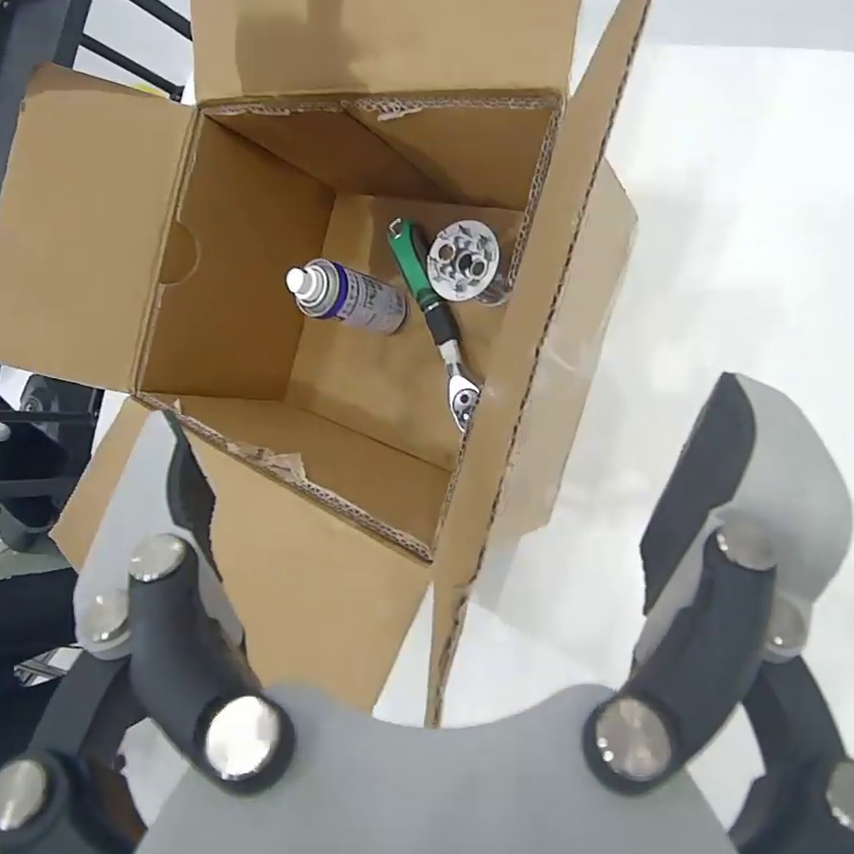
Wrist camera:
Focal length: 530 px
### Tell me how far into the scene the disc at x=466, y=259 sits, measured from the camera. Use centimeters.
38.4 cm

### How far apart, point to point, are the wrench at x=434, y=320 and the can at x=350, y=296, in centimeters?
6.9 cm

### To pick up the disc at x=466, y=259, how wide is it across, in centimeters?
5.5 cm

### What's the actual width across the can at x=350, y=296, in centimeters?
4.1 cm

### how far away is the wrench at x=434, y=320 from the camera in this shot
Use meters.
0.423 m

